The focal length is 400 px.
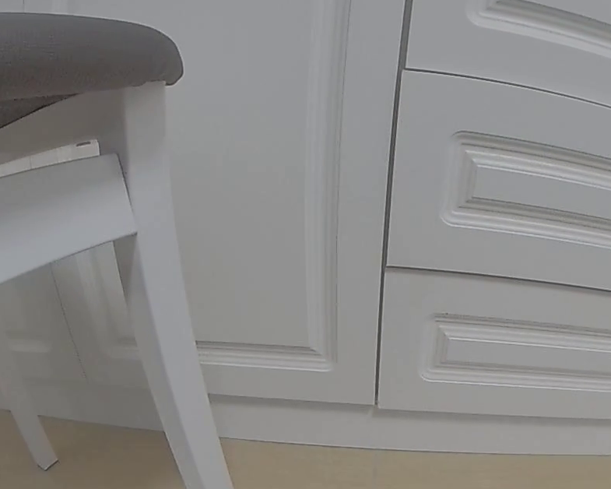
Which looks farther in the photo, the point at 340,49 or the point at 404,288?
the point at 404,288

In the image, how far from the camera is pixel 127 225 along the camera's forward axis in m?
0.202

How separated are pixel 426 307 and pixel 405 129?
17.8 cm

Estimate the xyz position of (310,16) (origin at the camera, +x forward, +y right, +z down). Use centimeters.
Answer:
(36.0, -0.5, -20.1)

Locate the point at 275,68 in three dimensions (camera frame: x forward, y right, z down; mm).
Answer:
(378, -31, -158)

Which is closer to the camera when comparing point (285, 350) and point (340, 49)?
point (340, 49)

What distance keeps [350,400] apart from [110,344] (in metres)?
0.316

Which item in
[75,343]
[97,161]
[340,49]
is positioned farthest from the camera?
[75,343]

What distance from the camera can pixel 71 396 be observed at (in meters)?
0.570

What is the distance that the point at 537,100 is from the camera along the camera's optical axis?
326 mm

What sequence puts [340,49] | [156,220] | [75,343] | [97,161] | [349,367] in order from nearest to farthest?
[97,161] < [156,220] < [340,49] < [349,367] < [75,343]

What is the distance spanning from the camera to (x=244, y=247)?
432 millimetres

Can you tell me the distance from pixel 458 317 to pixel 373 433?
0.658ft

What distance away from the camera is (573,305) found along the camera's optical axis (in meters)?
0.366

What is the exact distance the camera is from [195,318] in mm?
472

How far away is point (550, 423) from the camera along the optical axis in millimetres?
420

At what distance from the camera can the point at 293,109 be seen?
0.384m

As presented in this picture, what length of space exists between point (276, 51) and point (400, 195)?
0.561 ft

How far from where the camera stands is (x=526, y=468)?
0.420m

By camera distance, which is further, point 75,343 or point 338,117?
point 75,343

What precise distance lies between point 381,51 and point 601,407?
479 millimetres

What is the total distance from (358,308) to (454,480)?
0.839 ft

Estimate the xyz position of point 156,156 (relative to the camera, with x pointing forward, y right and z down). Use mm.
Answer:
(209, -73, -45)
